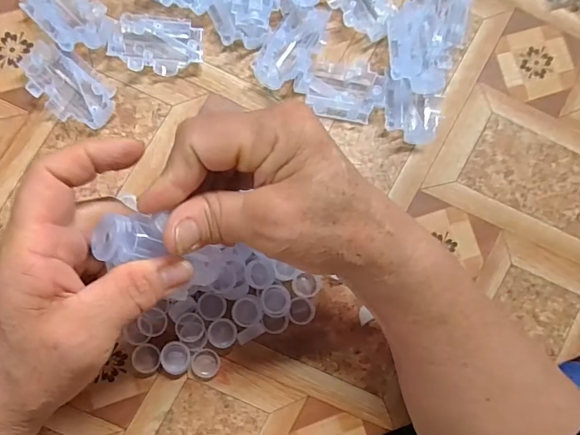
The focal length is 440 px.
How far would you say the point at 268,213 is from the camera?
0.649 ft

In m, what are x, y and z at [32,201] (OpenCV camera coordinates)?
(-0.111, -0.007, 0.181)

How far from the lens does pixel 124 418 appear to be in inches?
11.24

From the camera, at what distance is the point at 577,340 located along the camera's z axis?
36.7 centimetres

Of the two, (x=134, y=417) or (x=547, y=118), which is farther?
(x=547, y=118)

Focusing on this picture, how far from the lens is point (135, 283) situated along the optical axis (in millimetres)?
199

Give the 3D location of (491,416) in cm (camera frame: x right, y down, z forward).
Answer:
(11.7, 11.9, 26.5)

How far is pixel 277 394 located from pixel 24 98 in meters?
0.28

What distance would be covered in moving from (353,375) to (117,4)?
33.1 centimetres

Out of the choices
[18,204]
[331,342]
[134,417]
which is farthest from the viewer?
[331,342]

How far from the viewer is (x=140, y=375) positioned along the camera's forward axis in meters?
0.29

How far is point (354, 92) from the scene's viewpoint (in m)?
0.37

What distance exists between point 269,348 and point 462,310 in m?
0.14

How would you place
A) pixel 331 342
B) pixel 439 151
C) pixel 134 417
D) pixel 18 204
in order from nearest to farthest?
pixel 18 204 < pixel 134 417 < pixel 331 342 < pixel 439 151

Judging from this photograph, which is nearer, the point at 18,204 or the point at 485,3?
the point at 18,204

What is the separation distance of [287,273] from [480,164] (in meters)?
0.18

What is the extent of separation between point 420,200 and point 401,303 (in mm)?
149

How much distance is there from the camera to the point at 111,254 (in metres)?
0.20

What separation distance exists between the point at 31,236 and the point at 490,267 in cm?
32.7

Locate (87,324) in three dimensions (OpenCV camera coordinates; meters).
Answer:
(-0.088, 0.047, 0.179)

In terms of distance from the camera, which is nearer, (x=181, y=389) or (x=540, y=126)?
(x=181, y=389)

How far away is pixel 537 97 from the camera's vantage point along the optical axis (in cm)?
40.8

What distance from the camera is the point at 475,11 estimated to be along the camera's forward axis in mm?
413
